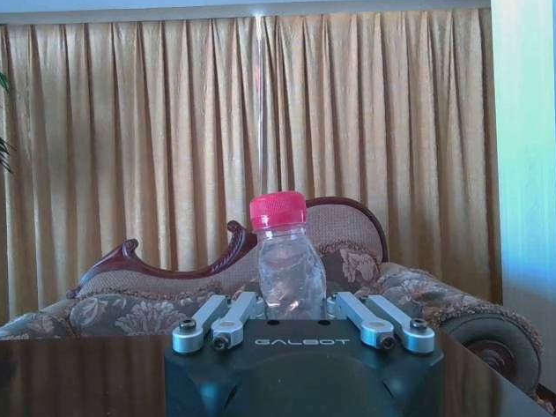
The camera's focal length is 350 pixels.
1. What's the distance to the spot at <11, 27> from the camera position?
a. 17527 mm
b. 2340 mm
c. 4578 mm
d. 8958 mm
b. 2340 mm
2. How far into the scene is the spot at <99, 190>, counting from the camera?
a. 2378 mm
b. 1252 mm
a. 2378 mm
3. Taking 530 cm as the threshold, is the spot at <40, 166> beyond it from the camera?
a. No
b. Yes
a. No
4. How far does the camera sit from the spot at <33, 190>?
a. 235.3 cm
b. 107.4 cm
a. 235.3 cm
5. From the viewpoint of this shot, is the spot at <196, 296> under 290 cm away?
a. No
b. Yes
b. Yes
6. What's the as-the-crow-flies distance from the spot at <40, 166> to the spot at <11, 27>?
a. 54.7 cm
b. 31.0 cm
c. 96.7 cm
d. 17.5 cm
c. 96.7 cm
